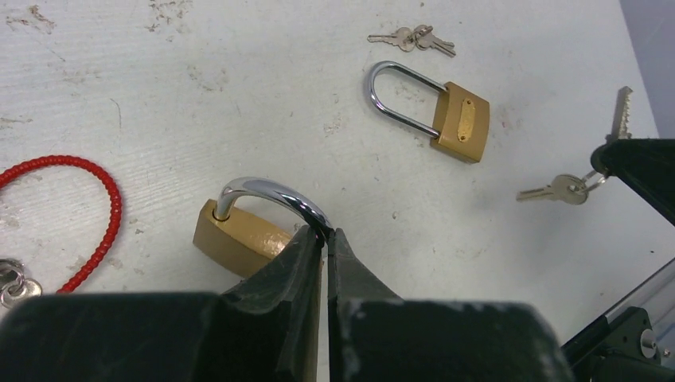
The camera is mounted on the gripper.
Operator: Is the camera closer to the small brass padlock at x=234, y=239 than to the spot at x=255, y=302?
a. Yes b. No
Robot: b.
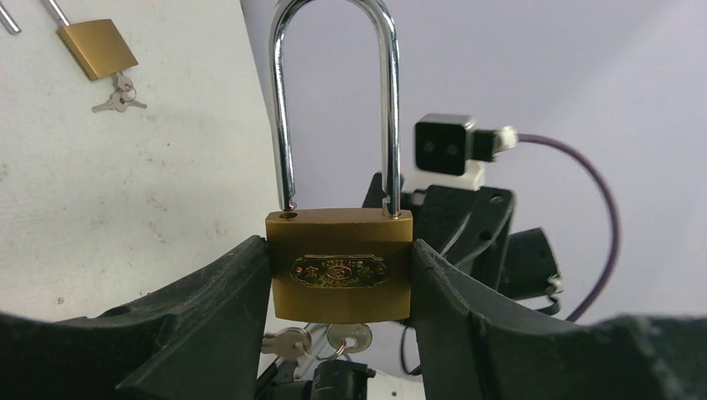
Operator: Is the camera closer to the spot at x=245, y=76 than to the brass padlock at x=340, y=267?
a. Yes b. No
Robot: b.
